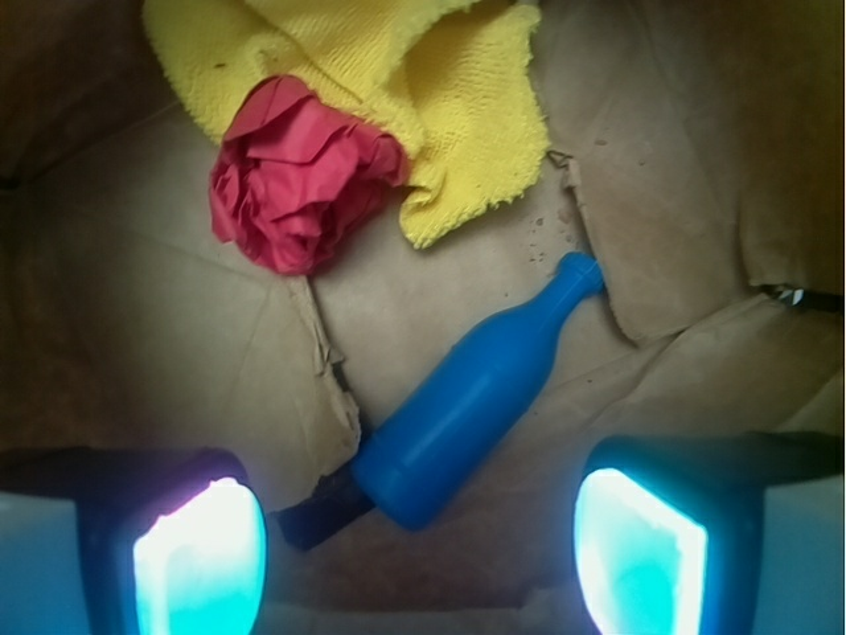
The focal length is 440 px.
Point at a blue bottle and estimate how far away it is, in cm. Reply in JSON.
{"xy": [469, 397], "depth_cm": 14.2}
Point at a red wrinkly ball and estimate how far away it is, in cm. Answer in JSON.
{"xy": [296, 180], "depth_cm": 11.4}
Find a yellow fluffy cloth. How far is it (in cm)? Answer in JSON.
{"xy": [397, 80], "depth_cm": 14.2}
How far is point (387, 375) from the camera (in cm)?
16.5
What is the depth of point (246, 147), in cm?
12.3
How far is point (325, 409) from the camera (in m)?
0.152
